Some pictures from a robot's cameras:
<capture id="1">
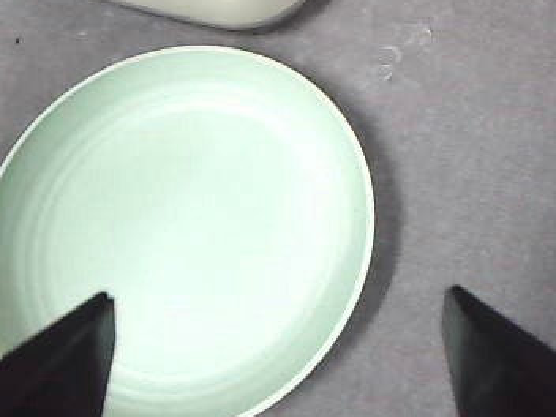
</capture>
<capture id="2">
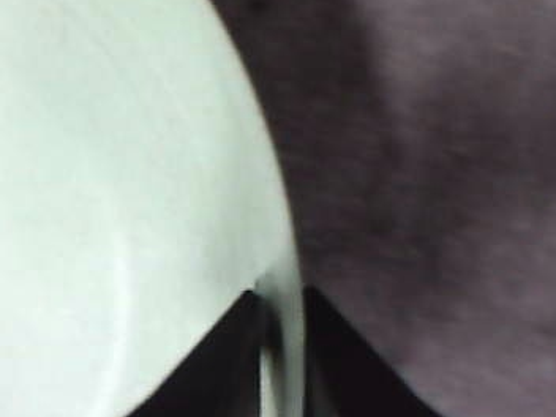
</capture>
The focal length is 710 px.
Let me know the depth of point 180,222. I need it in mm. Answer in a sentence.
Point 180,222 sits about 133 millimetres away.
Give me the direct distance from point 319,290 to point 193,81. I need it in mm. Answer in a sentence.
They're about 45 millimetres apart.
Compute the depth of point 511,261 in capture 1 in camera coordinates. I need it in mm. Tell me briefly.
335 millimetres, roughly.
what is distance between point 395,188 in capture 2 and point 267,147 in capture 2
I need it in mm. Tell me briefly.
~24 millimetres
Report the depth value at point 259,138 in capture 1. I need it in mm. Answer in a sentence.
That's 374 millimetres.
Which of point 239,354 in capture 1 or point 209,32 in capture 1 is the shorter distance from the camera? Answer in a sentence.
That would be point 239,354 in capture 1.
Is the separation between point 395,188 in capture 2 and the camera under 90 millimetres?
no
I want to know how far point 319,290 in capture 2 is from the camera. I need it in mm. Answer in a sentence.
Its depth is about 133 millimetres.
